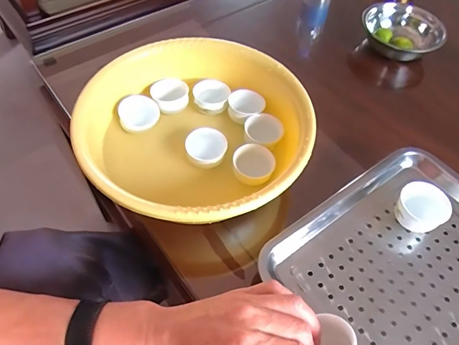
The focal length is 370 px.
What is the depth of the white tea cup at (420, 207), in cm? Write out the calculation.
Edges: (394, 209), (452, 209)
Physical size ≈ 6.9 cm
Size in the image = 452 - 394 = 58 px
Distance from the camera = focal length × physical size / size in the image = 370 × 6.9 / 58 = 44.0 cm
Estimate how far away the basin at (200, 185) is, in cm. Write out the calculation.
Edges: (69, 127), (317, 127)
Physical size ≈ 32.9 cm
Size in the image = 317 - 69 = 248 px
Distance from the camera = focal length × physical size / size in the image = 370 × 32.9 / 248 = 49.1 cm
